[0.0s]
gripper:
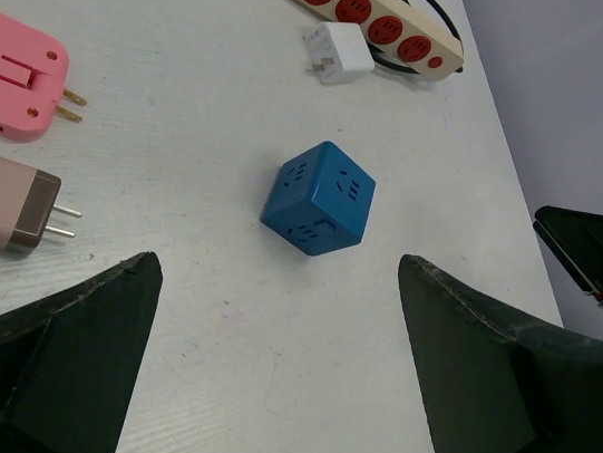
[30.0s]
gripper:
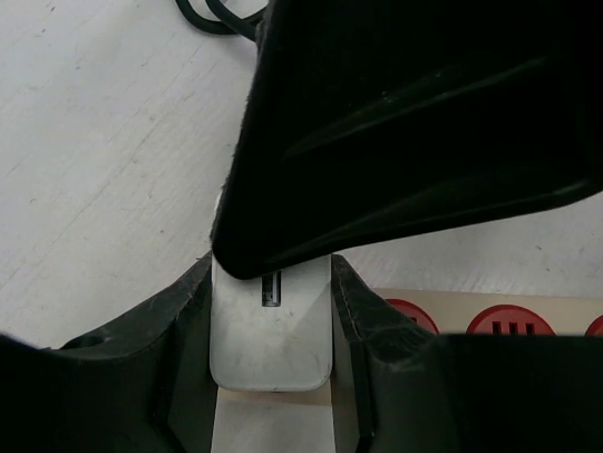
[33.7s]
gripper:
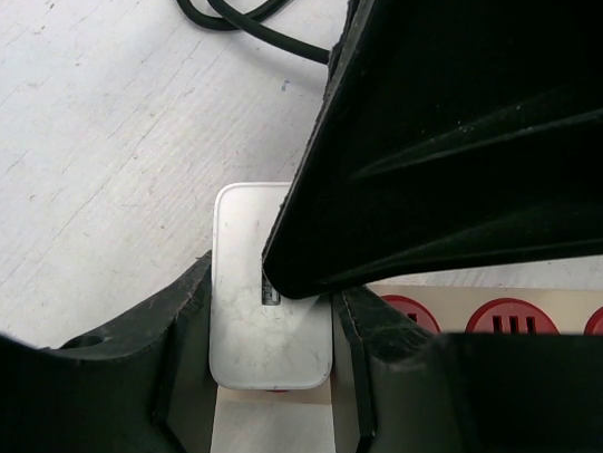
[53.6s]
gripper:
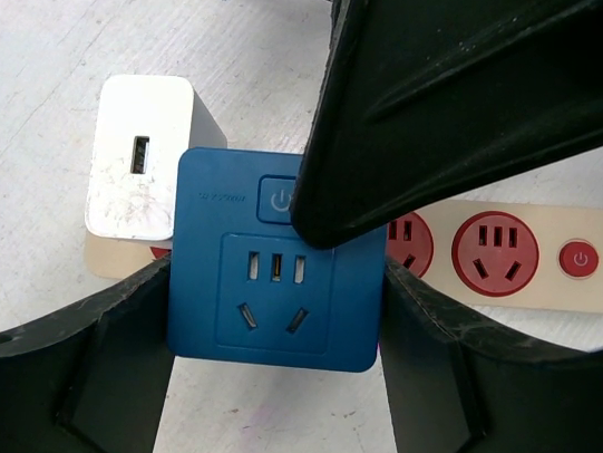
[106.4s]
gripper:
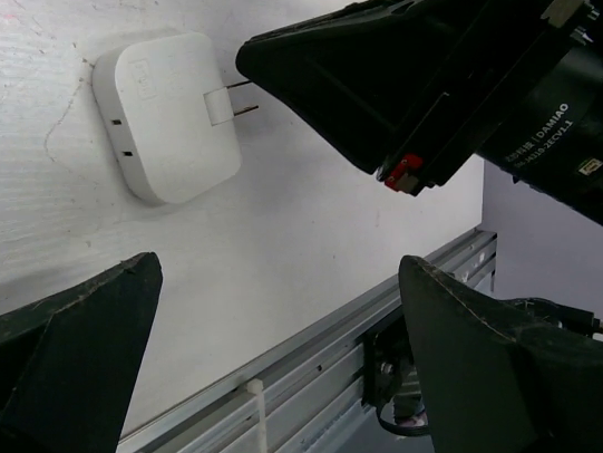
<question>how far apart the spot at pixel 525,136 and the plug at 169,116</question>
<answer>~137 mm</answer>
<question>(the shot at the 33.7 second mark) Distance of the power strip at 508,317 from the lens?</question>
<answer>~169 mm</answer>
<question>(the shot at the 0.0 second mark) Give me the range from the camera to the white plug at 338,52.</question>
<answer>~412 mm</answer>
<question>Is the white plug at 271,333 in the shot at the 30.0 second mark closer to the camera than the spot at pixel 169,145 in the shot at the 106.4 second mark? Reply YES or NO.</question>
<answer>YES</answer>
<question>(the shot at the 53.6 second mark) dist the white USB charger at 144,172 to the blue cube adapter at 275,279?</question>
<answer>~57 mm</answer>
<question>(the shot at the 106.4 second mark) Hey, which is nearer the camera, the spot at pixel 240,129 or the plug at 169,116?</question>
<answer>the plug at 169,116</answer>
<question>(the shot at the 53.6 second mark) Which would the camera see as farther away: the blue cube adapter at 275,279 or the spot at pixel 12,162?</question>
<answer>the spot at pixel 12,162</answer>
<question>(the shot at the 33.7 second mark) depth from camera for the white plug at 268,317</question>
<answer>~115 mm</answer>
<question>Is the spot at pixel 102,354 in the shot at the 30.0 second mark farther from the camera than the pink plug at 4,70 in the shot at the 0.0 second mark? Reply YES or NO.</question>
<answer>NO</answer>
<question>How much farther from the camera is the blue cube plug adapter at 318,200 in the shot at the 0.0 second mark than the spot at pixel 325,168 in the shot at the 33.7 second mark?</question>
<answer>222 mm</answer>
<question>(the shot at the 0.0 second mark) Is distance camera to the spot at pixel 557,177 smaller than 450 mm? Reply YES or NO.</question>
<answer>NO</answer>
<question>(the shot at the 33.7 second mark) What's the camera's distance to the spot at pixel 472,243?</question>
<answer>~85 mm</answer>
